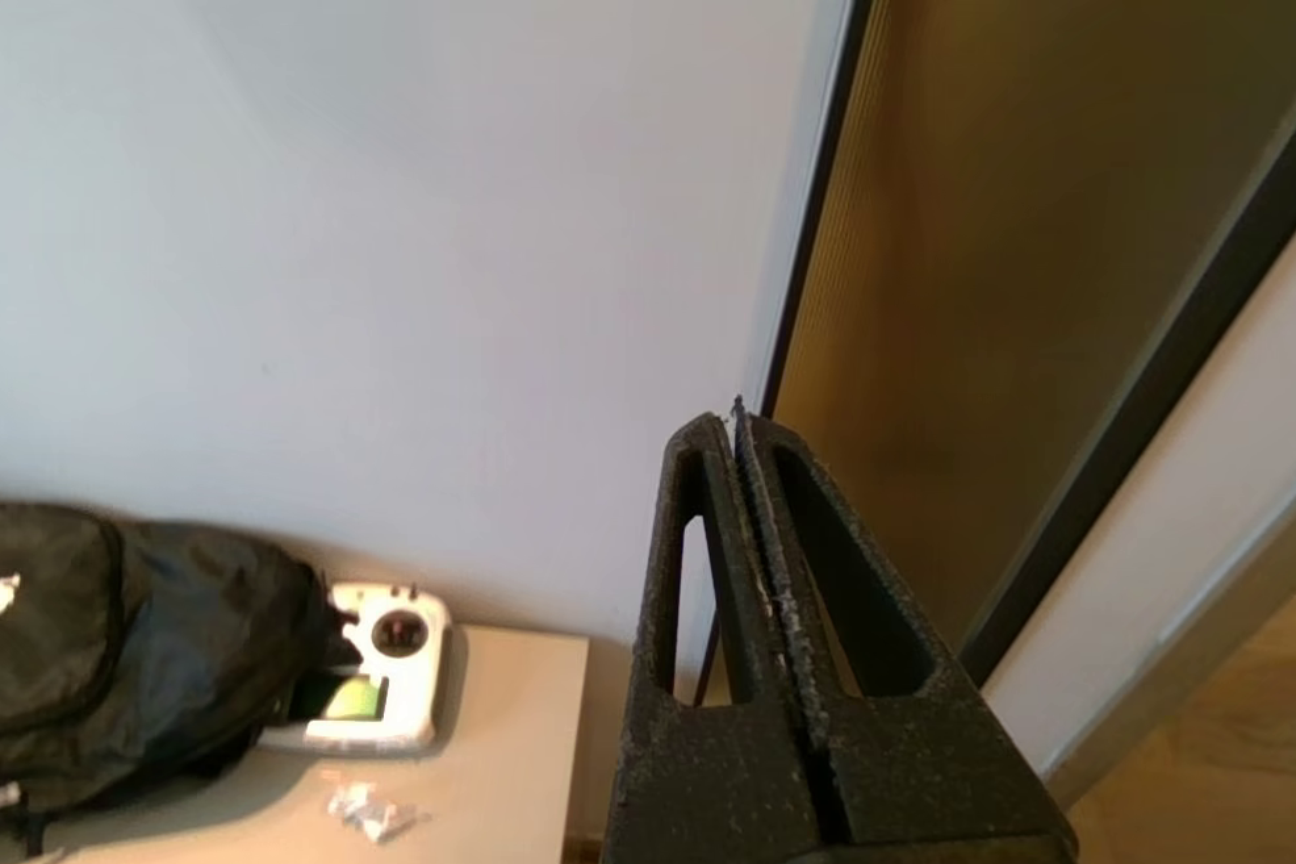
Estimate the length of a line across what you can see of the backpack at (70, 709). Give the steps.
Actual size ≈ 26.8 cm
Edge pixels: (56, 817), (97, 516)
Size in pixels = √((97 − 56)² + (817 − 516)²) = 304 px
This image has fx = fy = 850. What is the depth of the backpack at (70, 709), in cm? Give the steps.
Depth = focal length × actual size / size in pixels = 850 × 26.8 / 304 = 74.9 cm
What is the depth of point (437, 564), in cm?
84.0
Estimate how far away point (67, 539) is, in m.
0.78
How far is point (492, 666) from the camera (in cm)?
85.1
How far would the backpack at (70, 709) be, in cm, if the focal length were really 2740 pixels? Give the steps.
Depth = focal length × actual size / size in pixels = 2740 × 26.8 / 304 = 241.6 cm
